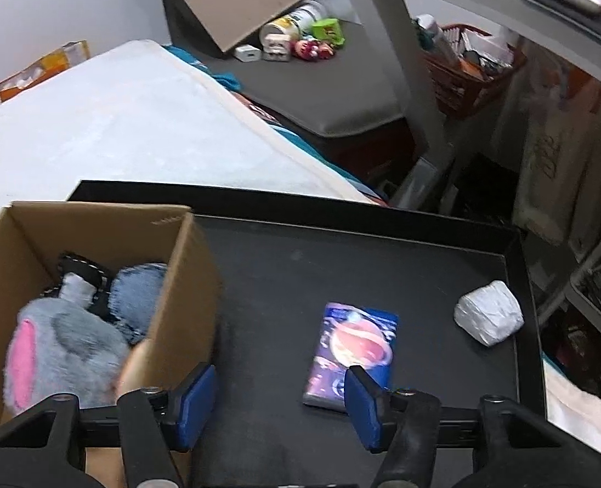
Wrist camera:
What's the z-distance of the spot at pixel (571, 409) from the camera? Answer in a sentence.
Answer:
Along the camera's viewing axis, the spot at pixel (571, 409) is 240 mm out.
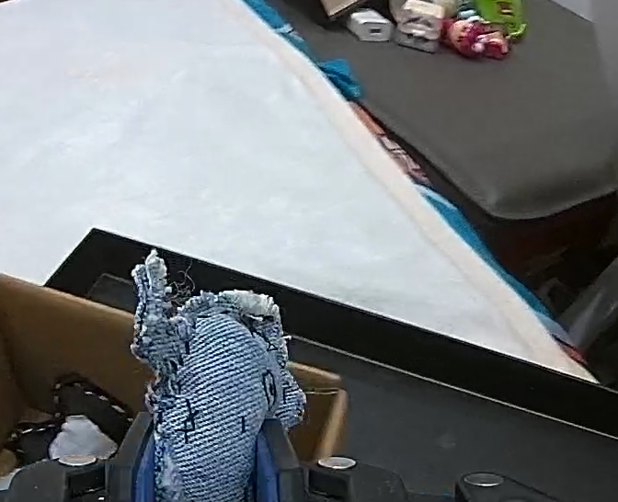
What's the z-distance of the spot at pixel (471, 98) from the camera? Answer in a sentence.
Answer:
Along the camera's viewing axis, the spot at pixel (471, 98) is 632 mm out.
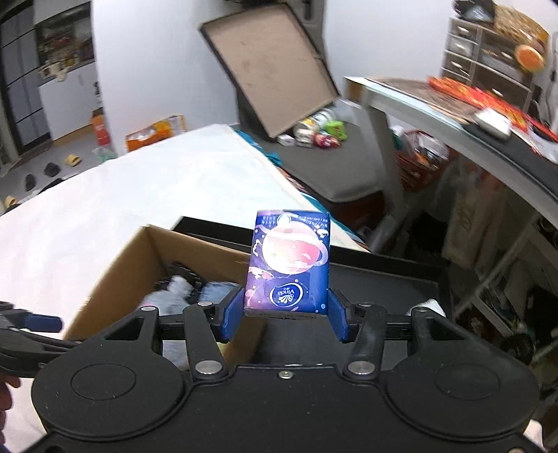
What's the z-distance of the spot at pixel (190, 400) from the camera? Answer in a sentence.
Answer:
Along the camera's viewing axis, the spot at pixel (190, 400) is 44 mm out.
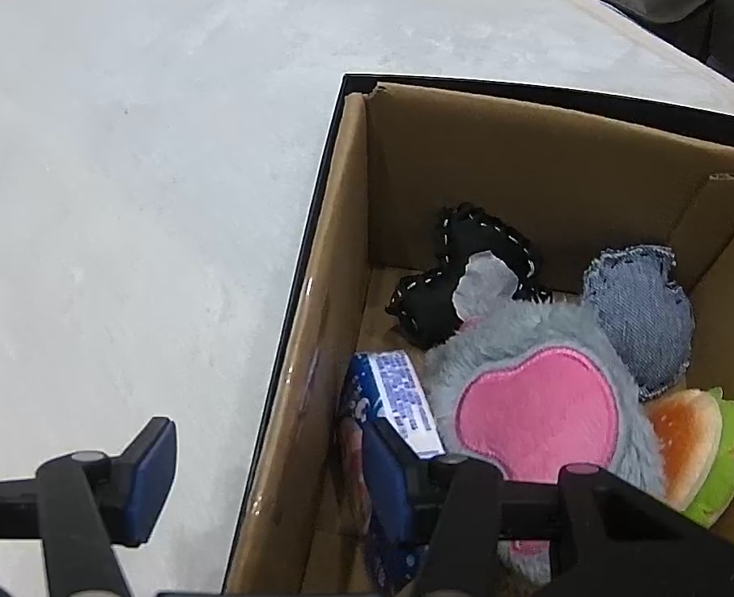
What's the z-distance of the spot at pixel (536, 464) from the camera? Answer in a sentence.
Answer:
Along the camera's viewing axis, the spot at pixel (536, 464) is 147 mm out.
